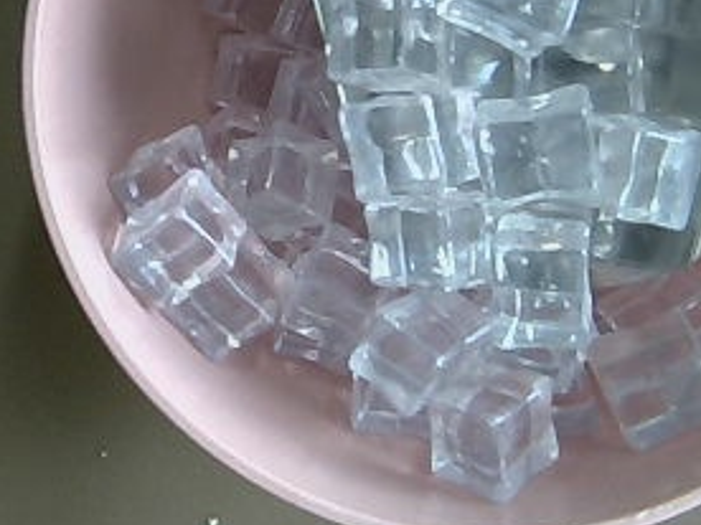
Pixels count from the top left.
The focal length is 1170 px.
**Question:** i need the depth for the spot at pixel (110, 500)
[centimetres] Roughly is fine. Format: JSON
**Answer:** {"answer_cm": 35}

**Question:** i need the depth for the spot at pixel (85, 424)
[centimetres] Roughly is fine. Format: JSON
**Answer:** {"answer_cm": 35}

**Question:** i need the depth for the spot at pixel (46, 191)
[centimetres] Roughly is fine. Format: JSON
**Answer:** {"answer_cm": 24}

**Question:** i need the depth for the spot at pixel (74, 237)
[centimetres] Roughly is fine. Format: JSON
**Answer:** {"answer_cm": 25}

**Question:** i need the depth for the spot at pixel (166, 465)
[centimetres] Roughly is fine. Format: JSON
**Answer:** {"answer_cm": 35}

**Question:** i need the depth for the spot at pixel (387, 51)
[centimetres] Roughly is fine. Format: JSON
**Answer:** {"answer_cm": 26}

